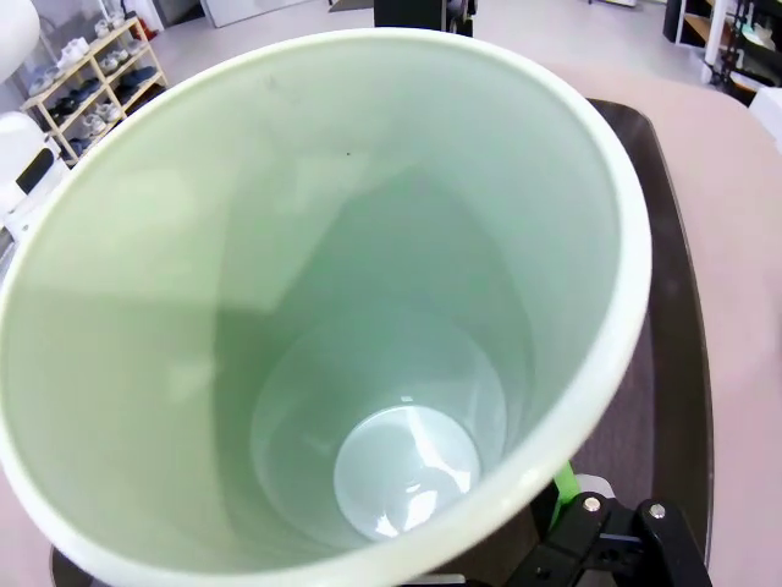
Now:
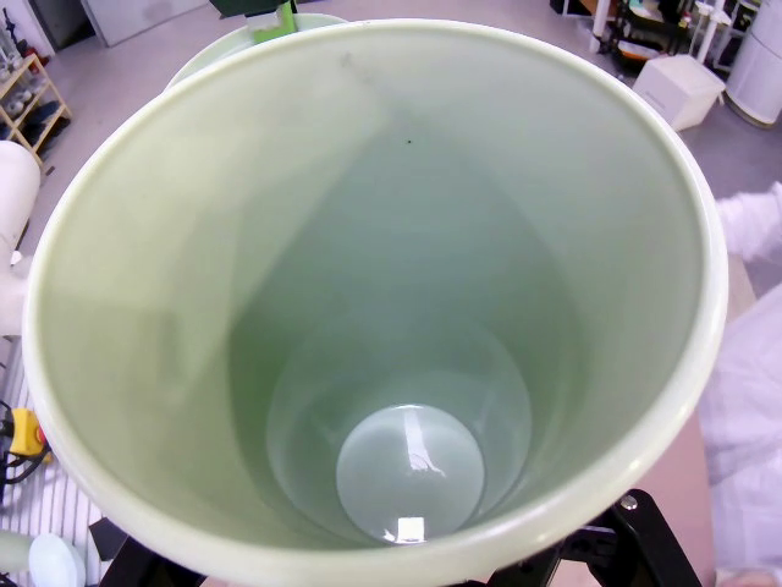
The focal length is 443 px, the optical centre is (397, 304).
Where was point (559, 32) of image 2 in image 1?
[671, 61]
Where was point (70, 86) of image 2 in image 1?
[171, 57]
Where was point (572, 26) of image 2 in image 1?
[685, 55]
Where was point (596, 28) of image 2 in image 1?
[709, 56]
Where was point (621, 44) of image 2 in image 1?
[733, 75]
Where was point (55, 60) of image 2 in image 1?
[163, 34]
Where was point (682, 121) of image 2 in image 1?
out of view
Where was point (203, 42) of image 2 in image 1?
[308, 30]
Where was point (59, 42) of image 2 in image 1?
[169, 19]
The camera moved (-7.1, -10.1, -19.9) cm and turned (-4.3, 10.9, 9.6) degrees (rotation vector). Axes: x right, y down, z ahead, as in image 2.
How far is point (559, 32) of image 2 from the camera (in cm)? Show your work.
Same point in image 1: (671, 61)
Lens distortion: too large to triangulate
Estimated depth: about 225.1 cm
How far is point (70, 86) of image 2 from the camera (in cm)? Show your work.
Same point in image 1: (171, 57)
Lens distortion: too large to triangulate
Estimated depth: about 258.5 cm
